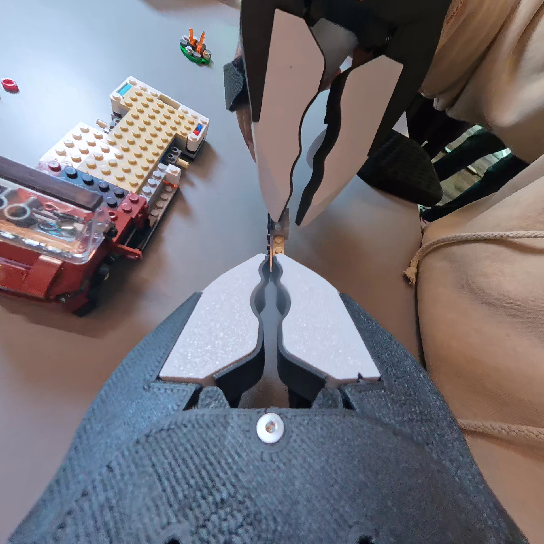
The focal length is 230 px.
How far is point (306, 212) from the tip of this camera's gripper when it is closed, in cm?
3.6

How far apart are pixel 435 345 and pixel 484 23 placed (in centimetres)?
29.5

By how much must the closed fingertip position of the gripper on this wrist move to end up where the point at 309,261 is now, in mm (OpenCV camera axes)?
(35, -1, 65)

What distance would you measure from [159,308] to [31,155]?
0.128 m

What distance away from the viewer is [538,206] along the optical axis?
0.614 feet

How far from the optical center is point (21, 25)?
0.177 m

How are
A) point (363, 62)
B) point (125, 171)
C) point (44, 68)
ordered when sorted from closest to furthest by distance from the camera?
point (363, 62) → point (125, 171) → point (44, 68)

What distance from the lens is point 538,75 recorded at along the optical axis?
0.704 feet

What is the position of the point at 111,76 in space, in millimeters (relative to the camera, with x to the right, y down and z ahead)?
(-137, -168, 196)

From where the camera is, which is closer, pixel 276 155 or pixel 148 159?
pixel 276 155

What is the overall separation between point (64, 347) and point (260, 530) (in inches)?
5.19

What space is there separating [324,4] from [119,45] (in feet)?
0.731

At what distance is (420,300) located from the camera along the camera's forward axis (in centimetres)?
24.0

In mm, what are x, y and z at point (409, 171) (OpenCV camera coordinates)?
(196, -143, 324)

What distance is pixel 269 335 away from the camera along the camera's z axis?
16.6 cm

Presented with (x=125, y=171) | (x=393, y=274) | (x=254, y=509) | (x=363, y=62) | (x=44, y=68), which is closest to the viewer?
(x=254, y=509)

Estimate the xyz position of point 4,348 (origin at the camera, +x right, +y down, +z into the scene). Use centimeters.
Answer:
(-12.7, 3.6, 10.8)

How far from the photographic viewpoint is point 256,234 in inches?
7.71

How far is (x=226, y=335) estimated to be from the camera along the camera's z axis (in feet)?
0.250

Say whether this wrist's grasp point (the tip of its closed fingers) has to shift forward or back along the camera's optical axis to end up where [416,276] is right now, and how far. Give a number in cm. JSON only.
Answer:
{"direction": "forward", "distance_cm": 12.2}

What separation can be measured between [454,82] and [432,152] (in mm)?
930

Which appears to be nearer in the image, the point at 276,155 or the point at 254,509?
the point at 254,509

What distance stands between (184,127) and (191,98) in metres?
0.073

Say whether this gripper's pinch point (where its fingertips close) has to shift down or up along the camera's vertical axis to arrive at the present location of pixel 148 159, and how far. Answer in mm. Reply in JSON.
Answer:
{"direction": "up", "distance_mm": 68}

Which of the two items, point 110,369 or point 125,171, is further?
point 125,171

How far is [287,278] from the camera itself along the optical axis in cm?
10.4

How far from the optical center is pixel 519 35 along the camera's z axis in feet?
0.688
